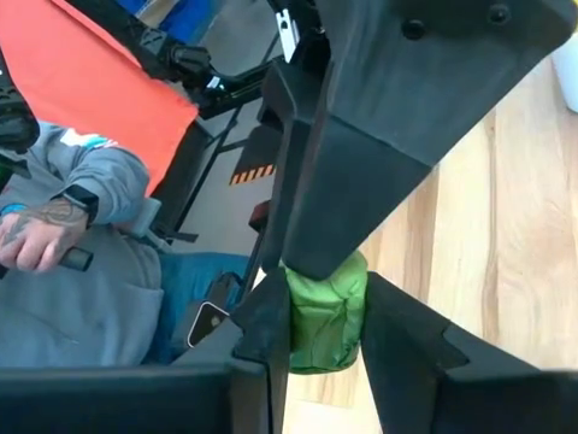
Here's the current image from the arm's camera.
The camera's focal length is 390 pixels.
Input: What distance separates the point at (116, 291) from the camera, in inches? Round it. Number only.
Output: 27
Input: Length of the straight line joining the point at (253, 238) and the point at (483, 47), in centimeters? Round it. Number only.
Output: 183
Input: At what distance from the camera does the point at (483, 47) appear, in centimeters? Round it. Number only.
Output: 8
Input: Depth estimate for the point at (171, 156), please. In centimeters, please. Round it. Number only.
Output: 247
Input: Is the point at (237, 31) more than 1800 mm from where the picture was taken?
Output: yes
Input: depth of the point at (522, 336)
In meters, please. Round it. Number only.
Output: 0.24
